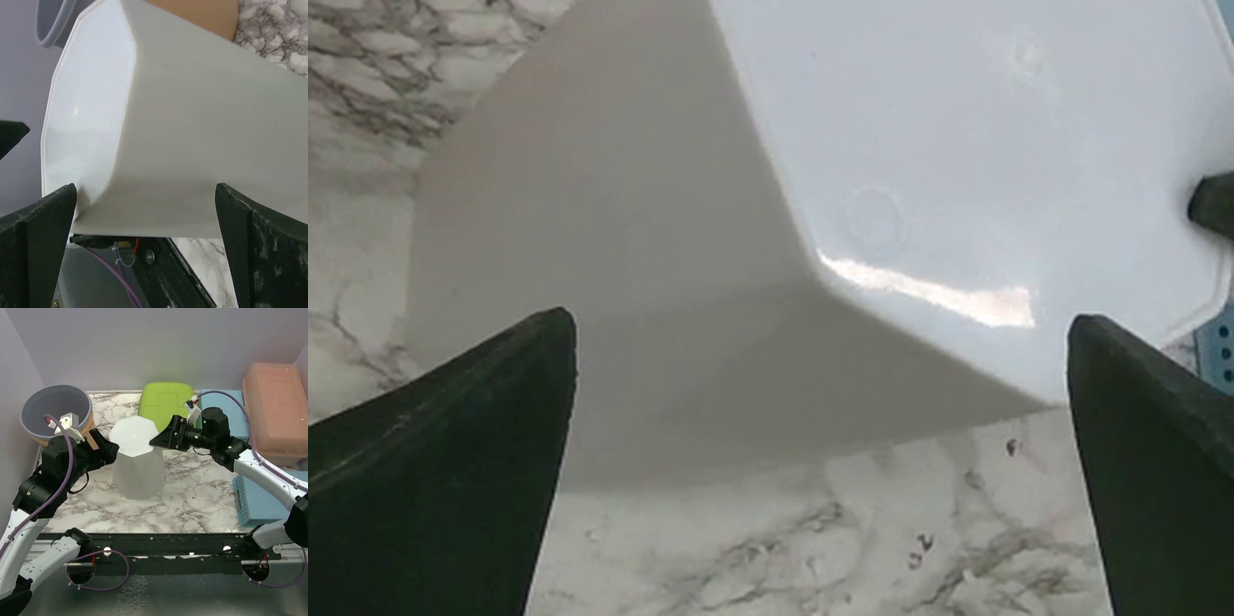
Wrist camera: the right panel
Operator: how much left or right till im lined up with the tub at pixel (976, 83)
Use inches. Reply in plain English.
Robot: Lining my fingers up with the tub at pixel (976, 83) takes a sideways move of 1.3 inches to the right.
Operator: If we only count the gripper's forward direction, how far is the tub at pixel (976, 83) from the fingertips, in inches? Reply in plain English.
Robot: Moving straight along its axis, the tool tip reaches the level of the tub at pixel (976, 83) after 3.1 inches.
